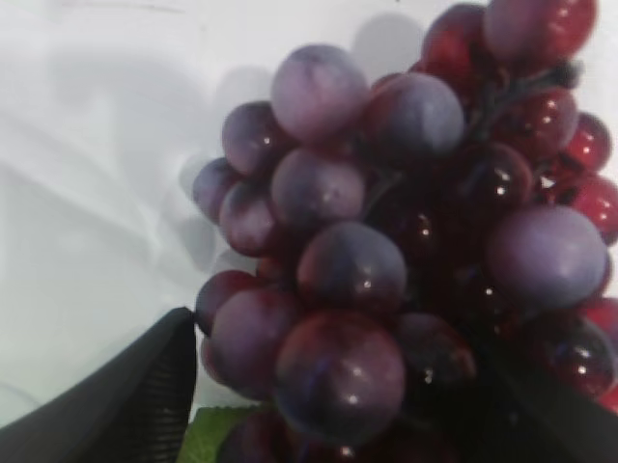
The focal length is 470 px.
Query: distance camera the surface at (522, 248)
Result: 8.5 cm
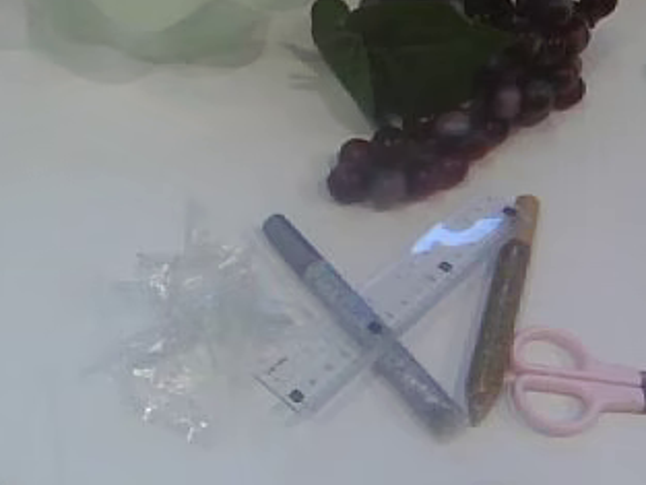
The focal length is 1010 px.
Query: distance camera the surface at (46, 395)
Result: 40.0 cm
